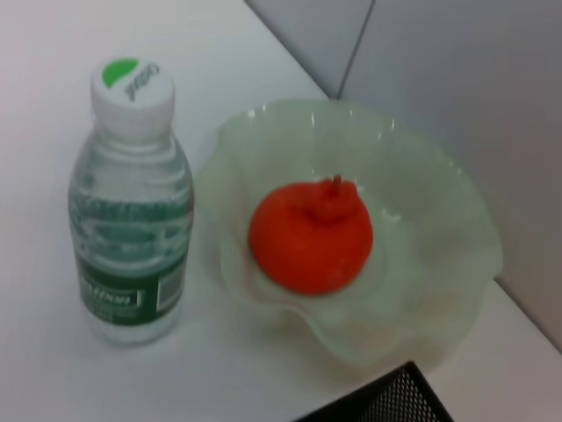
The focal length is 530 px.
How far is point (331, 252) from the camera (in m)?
0.348
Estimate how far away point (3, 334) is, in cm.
31.3
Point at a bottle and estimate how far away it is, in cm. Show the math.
Pixel: (132, 185)
Endpoints: (68, 201), (193, 201)
Span in the image = 193 - 68 = 125 px
Physical span ≈ 5.7 cm
Depth = focal length × physical span / span in the image = 530 × 5.7 / 125 = 24.2 cm
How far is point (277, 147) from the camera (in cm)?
42.0
